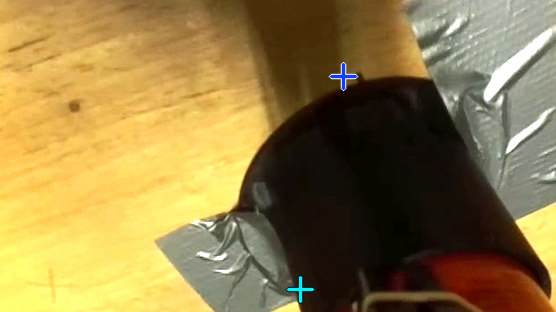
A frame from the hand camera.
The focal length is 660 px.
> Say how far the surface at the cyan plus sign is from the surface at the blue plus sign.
72 millimeters
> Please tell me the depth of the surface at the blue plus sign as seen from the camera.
224 millimeters
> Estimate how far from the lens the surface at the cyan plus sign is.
208 millimeters
